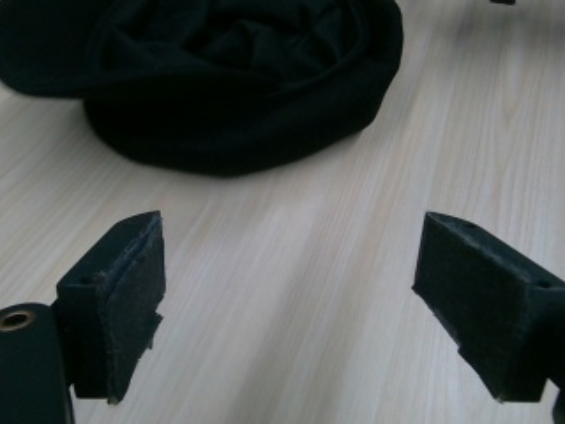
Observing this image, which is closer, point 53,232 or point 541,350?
point 541,350

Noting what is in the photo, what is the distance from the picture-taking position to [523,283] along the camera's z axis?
0.231 ft

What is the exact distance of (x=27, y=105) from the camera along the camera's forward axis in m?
0.285

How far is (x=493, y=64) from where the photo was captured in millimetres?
318

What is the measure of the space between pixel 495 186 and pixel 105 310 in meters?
0.246

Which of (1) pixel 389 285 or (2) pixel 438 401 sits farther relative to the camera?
(1) pixel 389 285

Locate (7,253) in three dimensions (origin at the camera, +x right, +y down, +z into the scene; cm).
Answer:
(-16.0, 2.4, 21.2)

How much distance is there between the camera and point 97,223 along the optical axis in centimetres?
22.5

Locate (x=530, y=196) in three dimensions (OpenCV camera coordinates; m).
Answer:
(0.151, -0.009, 0.242)

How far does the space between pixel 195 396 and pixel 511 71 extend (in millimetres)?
326

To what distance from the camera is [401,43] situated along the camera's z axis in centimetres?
25.4

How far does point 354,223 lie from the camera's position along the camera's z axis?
0.229 meters

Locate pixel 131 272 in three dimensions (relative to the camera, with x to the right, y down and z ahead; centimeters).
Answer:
(-3.0, 1.2, 7.5)

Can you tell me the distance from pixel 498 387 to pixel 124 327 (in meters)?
0.073

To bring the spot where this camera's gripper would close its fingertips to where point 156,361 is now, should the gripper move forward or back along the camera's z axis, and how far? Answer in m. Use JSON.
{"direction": "forward", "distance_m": 0.068}

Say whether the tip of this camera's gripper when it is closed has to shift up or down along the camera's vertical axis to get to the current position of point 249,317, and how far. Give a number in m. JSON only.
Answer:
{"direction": "down", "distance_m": 0.046}

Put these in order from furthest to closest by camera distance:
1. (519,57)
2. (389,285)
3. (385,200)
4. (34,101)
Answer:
(519,57) → (34,101) → (385,200) → (389,285)

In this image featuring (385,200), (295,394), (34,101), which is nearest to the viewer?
(295,394)

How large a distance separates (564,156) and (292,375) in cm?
22.8

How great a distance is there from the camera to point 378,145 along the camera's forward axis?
0.869 feet

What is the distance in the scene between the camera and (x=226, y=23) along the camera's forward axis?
0.920 ft

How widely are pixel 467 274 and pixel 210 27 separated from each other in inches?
10.31

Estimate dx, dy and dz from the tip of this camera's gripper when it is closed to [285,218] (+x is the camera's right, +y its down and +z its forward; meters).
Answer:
(-0.001, -0.004, 0.116)

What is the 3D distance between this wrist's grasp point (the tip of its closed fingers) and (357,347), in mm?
100

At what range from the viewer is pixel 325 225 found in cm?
22.8

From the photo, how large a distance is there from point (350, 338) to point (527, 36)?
316mm

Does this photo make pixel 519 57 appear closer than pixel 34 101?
No
